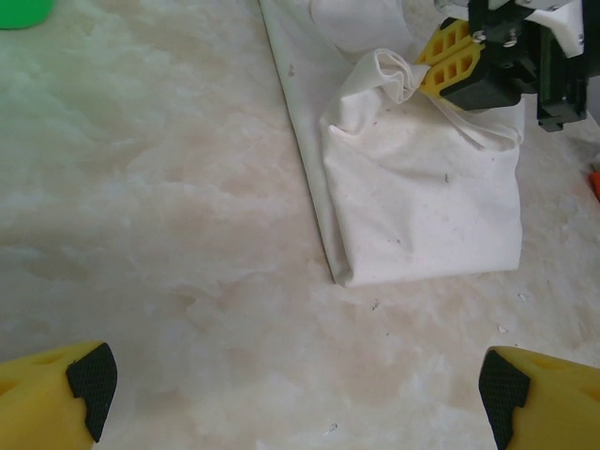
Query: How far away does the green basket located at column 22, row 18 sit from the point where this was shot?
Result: 230 millimeters
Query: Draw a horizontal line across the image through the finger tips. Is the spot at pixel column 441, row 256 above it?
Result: yes
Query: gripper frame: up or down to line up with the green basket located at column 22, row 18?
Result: up
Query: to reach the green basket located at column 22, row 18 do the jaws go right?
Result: no
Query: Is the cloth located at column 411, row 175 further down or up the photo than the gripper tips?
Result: up
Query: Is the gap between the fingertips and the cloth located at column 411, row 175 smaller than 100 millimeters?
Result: no
